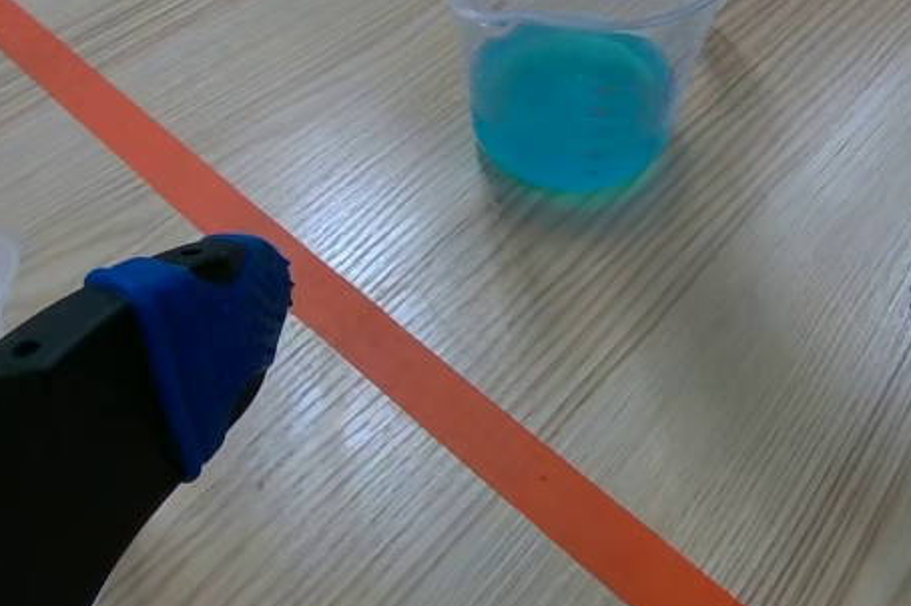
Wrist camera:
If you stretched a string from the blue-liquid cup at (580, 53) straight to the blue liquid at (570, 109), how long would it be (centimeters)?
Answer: 2.3 centimeters
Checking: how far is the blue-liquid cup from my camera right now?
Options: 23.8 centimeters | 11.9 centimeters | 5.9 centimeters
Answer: 23.8 centimeters
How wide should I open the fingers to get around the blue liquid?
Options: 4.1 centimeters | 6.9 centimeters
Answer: 6.9 centimeters
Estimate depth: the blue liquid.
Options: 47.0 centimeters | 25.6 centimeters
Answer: 25.6 centimeters
